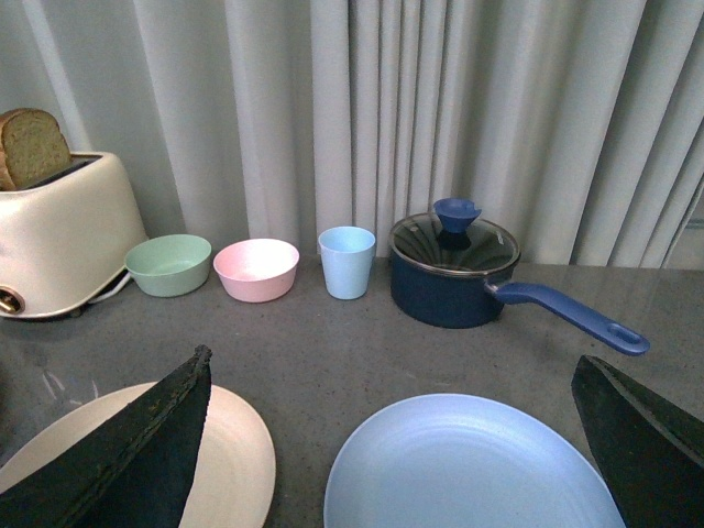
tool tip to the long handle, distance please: 38.7 centimeters
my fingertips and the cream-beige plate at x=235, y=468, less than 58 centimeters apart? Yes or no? yes
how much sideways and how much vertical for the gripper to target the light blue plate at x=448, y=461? right 7.5 centimeters, down 26.7 centimeters
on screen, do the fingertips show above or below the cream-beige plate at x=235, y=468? above
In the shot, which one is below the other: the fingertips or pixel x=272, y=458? pixel x=272, y=458
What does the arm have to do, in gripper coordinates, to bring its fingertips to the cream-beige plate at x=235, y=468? left 10.7 centimeters, down 26.0 centimeters, forward 15.8 centimeters
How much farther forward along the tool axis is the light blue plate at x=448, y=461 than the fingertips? 17.1 centimeters
